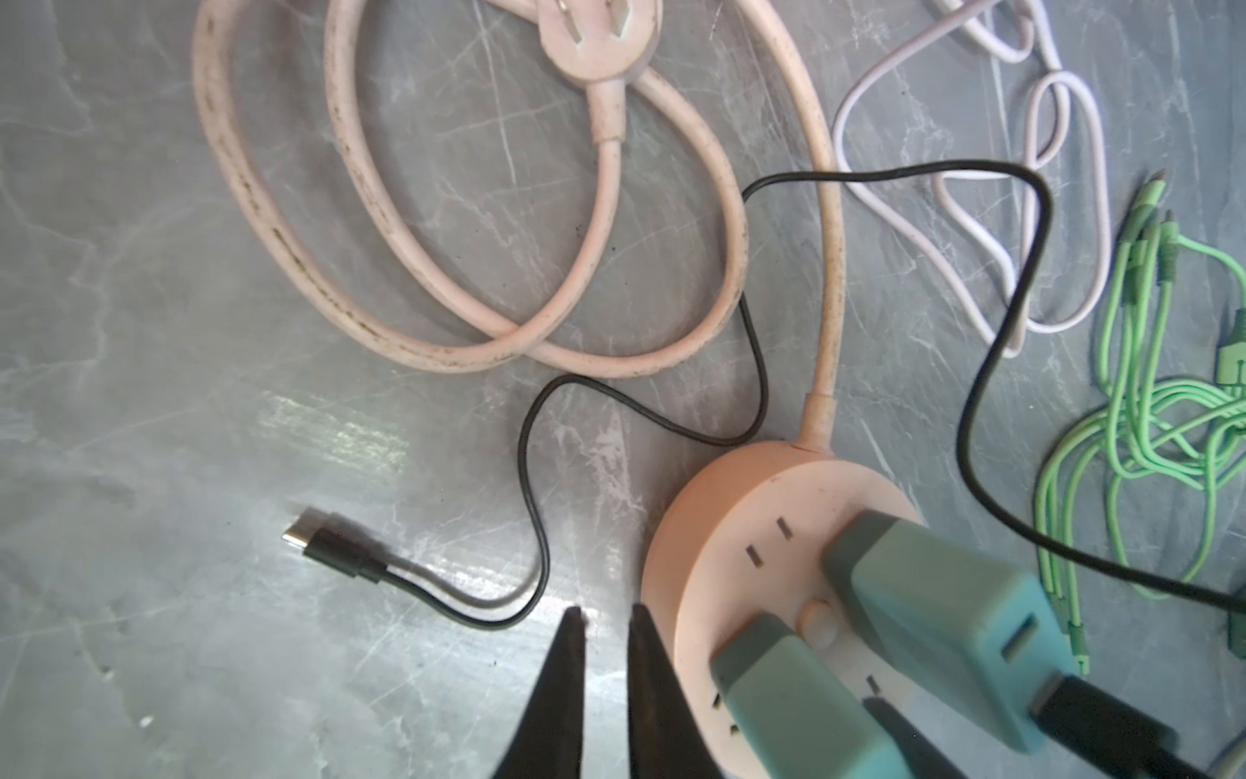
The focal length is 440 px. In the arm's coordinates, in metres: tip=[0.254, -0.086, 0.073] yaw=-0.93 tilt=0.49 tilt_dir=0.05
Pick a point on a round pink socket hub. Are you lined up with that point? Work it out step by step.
Round pink socket hub: at (742, 526)
Spot straight below the gripper: (551, 525)
Gap right in the image ≈ 0.050 m
Gap up in the image ≈ 0.008 m
Image right, in the arm's axes = (cos(yaw), sin(yaw)) = (cos(-0.93), sin(-0.93)) = (0.598, -0.802)
Image up, in the arm's axes = (-sin(yaw), cos(yaw)) = (0.802, 0.598)
Move = gap right × image right + gap up × image up = 0.050 × (0.598, -0.802) + 0.008 × (0.802, 0.598) = (0.036, -0.035) m
Goal = tip + move = (0.254, -0.086) + (0.036, -0.035) = (0.290, -0.121) m
Length of the move = √(0.036² + (-0.035)²) = 0.050 m
Lined up (within 0.02 m)? 0.050 ≥ 0.02, so no
